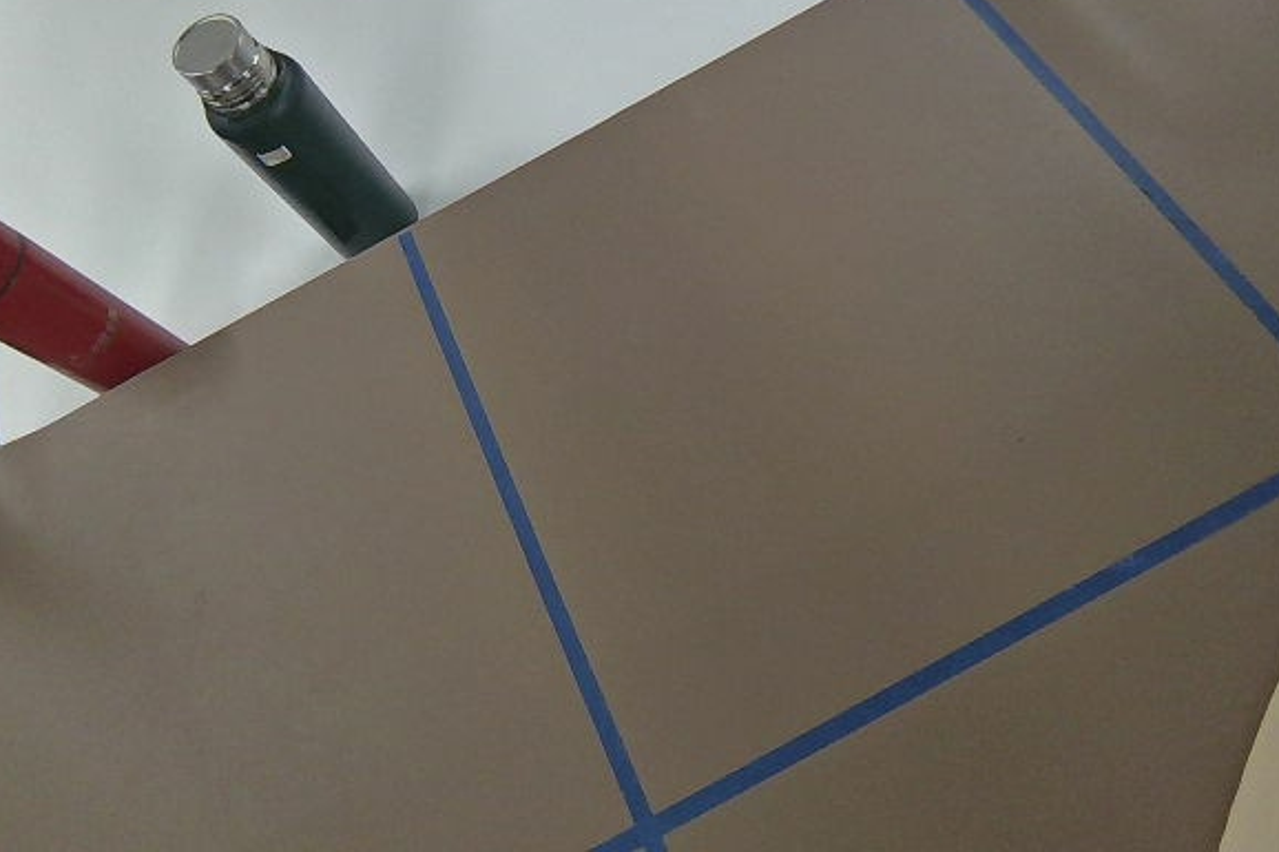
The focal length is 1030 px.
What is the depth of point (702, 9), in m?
0.844
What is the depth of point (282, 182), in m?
0.700
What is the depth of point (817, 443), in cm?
56.0
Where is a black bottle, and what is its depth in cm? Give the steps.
Position in the image: (264, 105)
Endpoints: (256, 169), (327, 98)
Span in the image = sqrt((327 - 256)^2 + (169 - 98)^2) = 100 px
Real span ≈ 6.6 cm
Depth = focal length * real span / span in the image = 1030 * 6.6 / 100 = 68.0 cm
